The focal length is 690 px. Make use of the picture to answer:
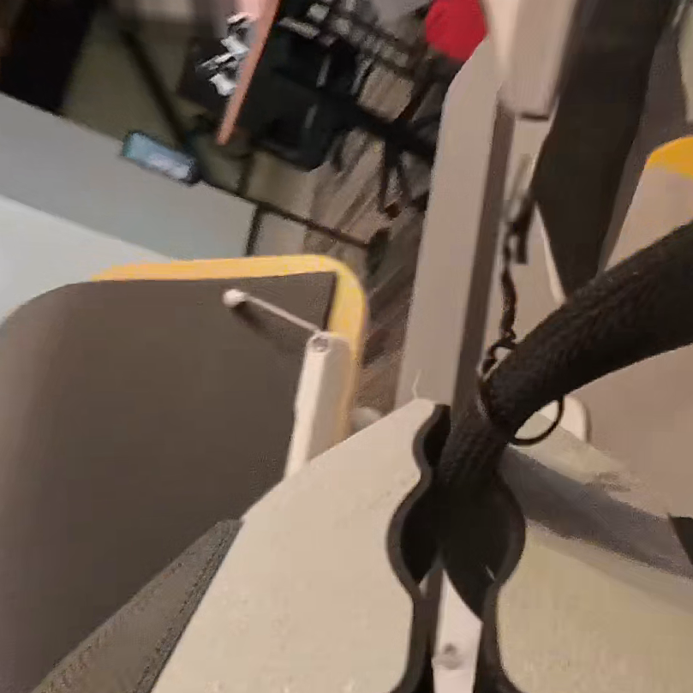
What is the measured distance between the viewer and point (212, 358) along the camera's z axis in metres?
0.463

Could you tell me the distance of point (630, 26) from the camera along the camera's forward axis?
0.125 m

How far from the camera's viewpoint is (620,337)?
0.076 meters

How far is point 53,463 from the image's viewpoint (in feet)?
1.583

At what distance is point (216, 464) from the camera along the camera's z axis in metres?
0.419

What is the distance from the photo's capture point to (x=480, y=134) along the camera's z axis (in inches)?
30.72

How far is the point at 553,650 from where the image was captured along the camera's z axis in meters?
0.068

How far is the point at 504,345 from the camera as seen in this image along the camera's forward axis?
38.8 cm

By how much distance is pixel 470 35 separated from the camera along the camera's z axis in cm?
276.6
